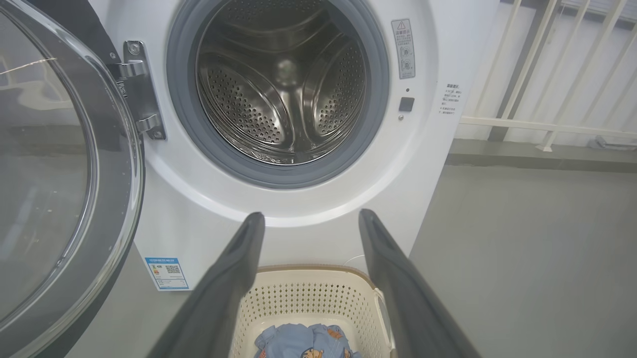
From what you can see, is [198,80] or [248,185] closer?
[198,80]

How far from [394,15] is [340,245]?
0.404 m

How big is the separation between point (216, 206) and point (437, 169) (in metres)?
0.395

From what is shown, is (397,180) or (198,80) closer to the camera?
(198,80)

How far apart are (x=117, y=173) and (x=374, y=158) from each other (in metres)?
0.352

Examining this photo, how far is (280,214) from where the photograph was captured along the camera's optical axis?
46.2 cm

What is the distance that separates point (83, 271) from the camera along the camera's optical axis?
20.0cm

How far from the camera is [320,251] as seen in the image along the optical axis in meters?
0.503

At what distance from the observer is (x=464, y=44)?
0.335 m

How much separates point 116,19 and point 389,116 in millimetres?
390

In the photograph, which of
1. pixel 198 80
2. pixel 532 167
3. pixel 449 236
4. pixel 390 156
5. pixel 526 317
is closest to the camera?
pixel 198 80

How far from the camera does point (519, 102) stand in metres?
1.278

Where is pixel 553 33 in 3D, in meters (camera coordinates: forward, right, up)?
(1.124, 1.150, 0.692)

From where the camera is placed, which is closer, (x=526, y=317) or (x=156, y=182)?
(x=156, y=182)

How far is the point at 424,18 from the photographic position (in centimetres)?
31.5

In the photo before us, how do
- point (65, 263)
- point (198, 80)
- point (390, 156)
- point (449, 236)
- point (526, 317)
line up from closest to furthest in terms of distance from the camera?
point (65, 263) < point (198, 80) < point (390, 156) < point (526, 317) < point (449, 236)

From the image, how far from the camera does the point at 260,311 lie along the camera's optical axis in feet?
1.619

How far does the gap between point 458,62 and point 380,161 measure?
185mm

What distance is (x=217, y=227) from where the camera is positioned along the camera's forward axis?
0.443 meters

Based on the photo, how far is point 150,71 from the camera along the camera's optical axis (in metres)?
0.323

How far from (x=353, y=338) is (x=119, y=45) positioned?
624 millimetres

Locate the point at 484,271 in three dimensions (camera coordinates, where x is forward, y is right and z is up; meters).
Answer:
(0.651, 0.451, -0.264)

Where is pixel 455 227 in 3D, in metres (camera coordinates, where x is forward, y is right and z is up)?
(0.799, 0.450, -0.178)
